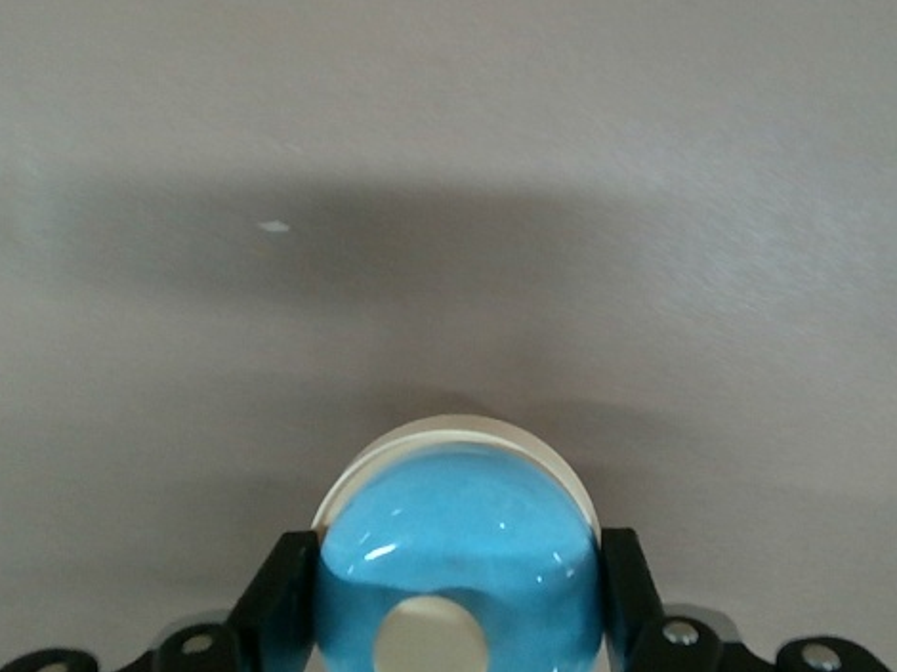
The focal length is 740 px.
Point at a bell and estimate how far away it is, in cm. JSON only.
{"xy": [466, 613], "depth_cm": 12.6}
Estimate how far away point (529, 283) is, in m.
0.192
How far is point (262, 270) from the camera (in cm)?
19.6
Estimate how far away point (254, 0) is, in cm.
19.1
